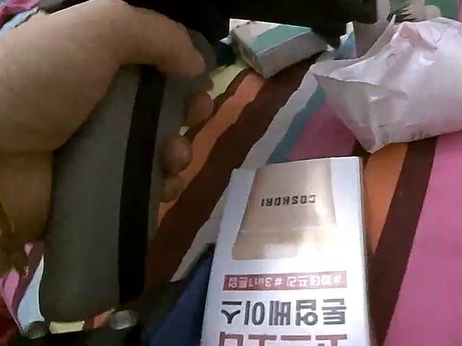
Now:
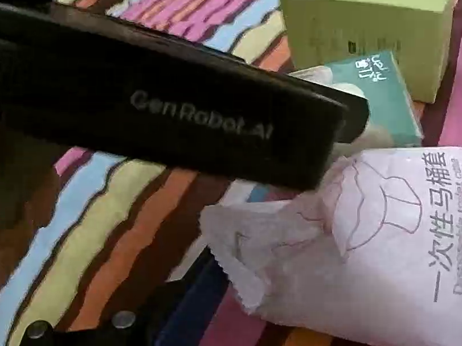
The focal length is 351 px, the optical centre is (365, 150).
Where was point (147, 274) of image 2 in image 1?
[256, 116]
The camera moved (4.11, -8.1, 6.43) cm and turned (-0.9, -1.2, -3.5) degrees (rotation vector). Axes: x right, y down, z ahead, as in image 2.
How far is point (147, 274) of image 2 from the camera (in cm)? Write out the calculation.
In image 1: (256, 116)
Lens distortion: too large to triangulate
Depth by eye ≈ 12.6 cm
